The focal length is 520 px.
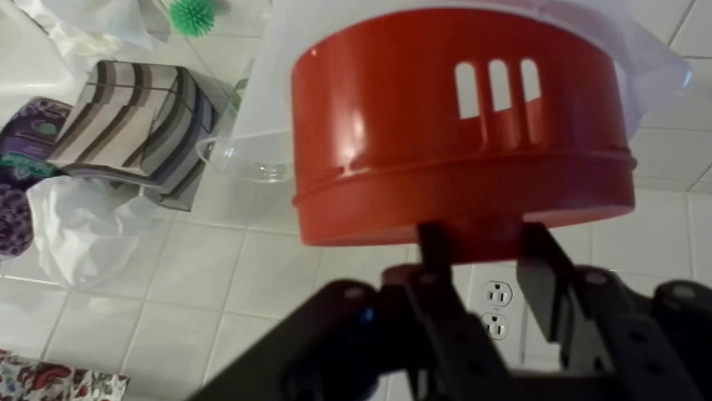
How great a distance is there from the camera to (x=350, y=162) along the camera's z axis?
0.144 m

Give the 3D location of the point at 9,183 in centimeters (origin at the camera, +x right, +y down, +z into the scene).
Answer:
(-43.6, -2.2, 68.4)

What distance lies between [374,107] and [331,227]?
0.037 meters

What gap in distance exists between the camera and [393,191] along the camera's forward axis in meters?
0.138

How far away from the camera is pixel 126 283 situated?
0.724 metres

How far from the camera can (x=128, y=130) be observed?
0.561m

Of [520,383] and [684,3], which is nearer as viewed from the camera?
[520,383]

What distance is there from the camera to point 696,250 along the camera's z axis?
596 millimetres

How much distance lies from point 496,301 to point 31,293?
2.066ft

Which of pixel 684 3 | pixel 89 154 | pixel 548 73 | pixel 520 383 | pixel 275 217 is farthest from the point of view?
pixel 275 217

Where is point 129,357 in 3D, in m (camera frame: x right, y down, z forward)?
(-0.289, 0.201, 0.685)

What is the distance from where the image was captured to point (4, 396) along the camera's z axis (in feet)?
1.912

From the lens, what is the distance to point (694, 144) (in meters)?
0.524

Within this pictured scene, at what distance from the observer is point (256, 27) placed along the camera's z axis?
498mm

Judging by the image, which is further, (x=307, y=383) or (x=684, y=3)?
(x=684, y=3)

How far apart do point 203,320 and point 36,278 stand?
0.851ft

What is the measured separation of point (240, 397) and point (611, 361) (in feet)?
0.212

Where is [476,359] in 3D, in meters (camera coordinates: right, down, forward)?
(0.021, 0.028, 0.090)

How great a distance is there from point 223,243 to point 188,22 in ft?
1.095

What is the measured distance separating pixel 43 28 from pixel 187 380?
43.6 centimetres

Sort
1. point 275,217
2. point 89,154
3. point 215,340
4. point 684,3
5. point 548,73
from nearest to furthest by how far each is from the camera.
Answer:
point 548,73 < point 684,3 < point 89,154 < point 215,340 < point 275,217

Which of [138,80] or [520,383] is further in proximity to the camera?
[138,80]

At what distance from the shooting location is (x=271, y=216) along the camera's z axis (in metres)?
0.716
